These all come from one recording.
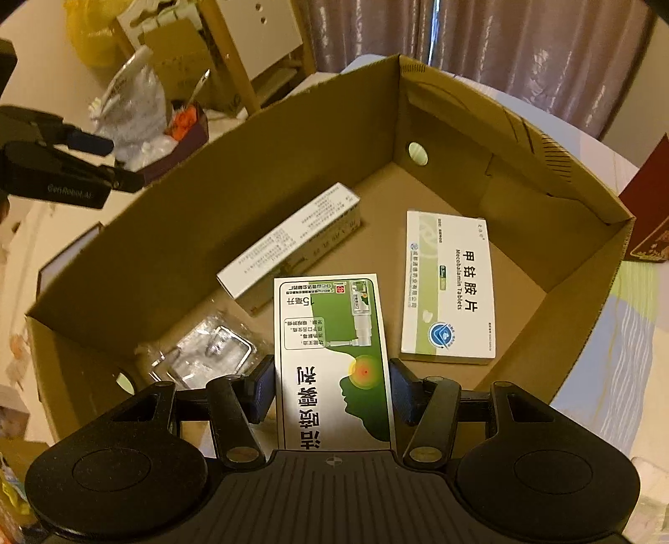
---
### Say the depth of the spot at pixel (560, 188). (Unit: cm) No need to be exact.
I'd say 16 centimeters.

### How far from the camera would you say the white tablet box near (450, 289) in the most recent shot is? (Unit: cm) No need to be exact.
Estimated at 22 centimeters.

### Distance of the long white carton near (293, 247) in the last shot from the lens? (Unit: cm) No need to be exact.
Close to 23 centimeters.

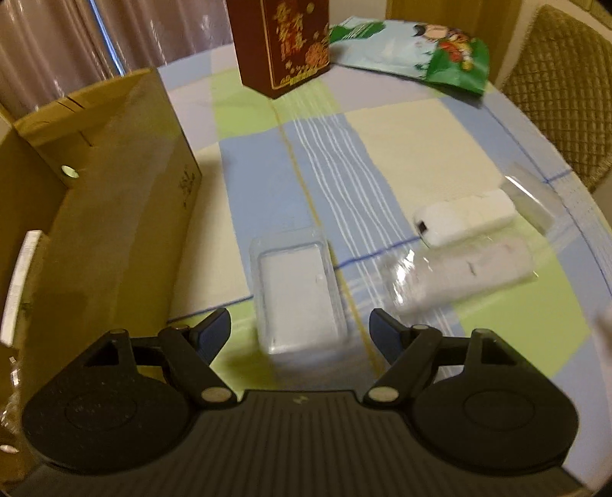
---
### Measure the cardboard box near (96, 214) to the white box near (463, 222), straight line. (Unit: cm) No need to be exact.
My estimate is 26 centimeters.

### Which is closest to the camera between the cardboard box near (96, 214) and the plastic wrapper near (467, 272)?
Closer: the cardboard box

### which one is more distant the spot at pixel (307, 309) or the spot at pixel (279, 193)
My answer is the spot at pixel (279, 193).

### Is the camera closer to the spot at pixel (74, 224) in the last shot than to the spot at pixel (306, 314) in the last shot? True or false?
True.

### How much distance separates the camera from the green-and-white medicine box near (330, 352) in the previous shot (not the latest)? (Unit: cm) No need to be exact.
Looks like 13 centimeters.

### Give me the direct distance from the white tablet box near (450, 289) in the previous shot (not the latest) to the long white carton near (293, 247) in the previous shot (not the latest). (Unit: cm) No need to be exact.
About 12 centimeters, straight-line.

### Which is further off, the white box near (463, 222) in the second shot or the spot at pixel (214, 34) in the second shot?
I think the spot at pixel (214, 34) in the second shot.

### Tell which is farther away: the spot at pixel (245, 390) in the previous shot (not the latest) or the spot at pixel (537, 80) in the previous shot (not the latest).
Probably the spot at pixel (537, 80) in the previous shot (not the latest).

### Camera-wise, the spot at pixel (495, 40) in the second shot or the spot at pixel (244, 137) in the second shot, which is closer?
The spot at pixel (244, 137) in the second shot is closer.

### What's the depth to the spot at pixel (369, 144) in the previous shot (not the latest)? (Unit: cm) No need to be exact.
It's about 26 centimeters away.

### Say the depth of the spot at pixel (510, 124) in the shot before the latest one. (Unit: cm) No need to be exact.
Roughly 16 centimeters.

